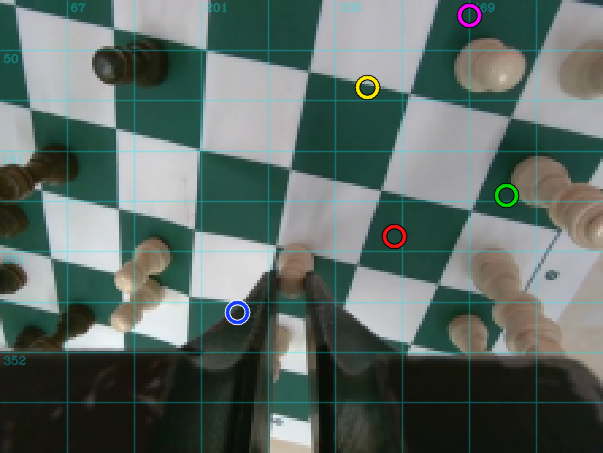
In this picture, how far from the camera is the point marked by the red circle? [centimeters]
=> 15.6
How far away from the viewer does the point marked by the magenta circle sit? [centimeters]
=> 11.9
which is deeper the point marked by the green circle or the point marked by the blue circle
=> point marked by the green circle
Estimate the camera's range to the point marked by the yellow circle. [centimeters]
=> 13.2
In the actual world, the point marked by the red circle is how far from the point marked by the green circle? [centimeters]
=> 4.6
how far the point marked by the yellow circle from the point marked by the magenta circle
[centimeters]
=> 3.9
